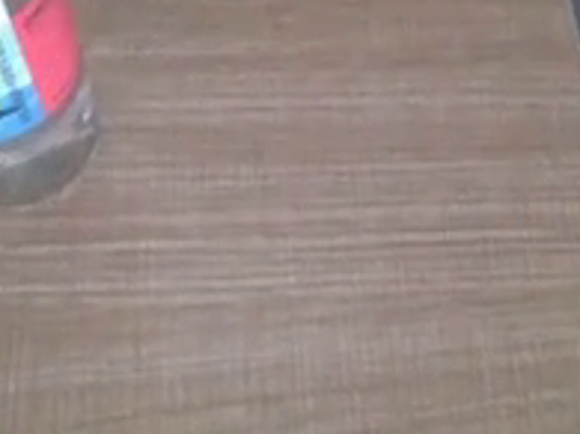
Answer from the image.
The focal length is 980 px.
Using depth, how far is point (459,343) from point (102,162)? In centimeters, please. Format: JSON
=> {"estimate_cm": 12.6}
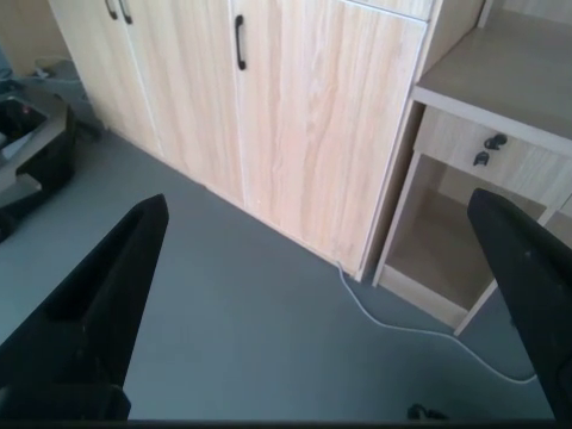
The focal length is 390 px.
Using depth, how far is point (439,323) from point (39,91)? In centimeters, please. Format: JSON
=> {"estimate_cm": 157.2}
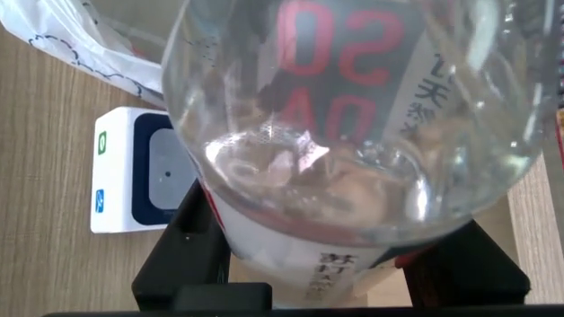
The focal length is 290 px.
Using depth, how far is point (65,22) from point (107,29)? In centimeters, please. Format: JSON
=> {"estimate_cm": 3.2}
